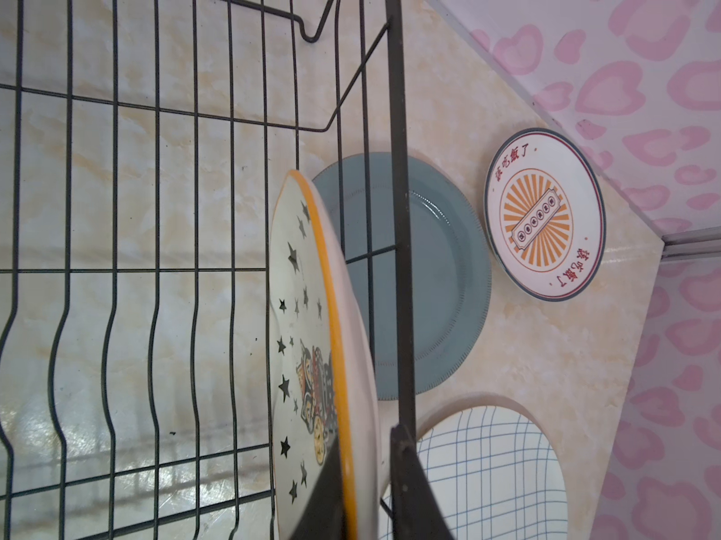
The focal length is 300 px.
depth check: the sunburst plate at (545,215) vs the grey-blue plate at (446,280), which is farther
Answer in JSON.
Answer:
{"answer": "sunburst plate"}
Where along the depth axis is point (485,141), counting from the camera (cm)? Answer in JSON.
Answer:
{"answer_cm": 36.9}
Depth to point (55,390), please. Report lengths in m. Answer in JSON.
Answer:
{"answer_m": 0.222}
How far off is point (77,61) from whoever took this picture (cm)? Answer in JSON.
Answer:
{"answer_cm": 24.0}
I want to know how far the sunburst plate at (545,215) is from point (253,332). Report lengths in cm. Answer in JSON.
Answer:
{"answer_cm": 37.0}
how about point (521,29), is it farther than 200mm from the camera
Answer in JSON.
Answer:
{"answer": true}
